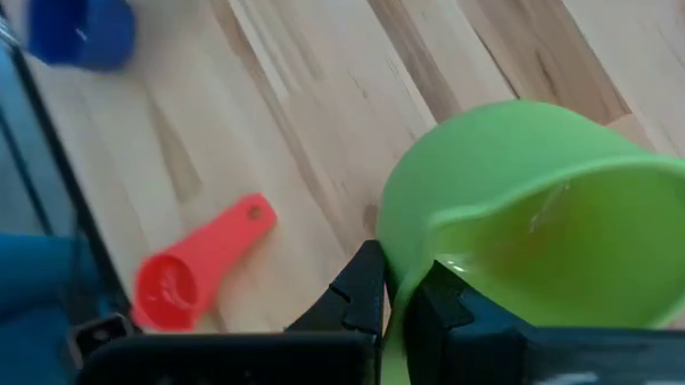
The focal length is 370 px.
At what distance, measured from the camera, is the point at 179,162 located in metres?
0.310

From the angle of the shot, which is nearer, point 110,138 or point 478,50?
point 478,50

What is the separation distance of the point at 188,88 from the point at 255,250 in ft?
0.464

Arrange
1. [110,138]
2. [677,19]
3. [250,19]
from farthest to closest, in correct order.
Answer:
[110,138]
[250,19]
[677,19]

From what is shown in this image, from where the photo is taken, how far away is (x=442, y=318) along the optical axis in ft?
0.203

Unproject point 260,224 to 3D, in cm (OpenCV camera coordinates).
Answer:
(-6.0, 2.4, 27.3)

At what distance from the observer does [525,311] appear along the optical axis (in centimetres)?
12.7

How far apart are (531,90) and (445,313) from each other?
18.3 centimetres

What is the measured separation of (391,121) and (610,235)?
14.4 cm

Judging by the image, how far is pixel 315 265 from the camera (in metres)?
0.266

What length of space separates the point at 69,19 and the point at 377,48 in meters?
0.263

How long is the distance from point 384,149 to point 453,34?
0.080m

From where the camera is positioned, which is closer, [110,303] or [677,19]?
[677,19]

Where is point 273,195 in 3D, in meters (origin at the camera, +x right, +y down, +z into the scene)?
(-0.051, 0.002, 0.276)

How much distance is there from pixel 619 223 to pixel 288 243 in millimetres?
206

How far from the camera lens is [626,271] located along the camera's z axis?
115 millimetres

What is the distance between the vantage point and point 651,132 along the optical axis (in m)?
0.183

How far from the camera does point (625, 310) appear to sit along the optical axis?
0.368 ft

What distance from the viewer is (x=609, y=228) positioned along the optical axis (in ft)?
0.388

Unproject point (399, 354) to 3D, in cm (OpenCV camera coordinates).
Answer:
(1.3, 3.7, 8.5)

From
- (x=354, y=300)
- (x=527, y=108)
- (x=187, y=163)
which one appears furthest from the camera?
(x=187, y=163)

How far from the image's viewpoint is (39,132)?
1.255 feet

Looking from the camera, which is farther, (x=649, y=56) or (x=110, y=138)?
(x=110, y=138)
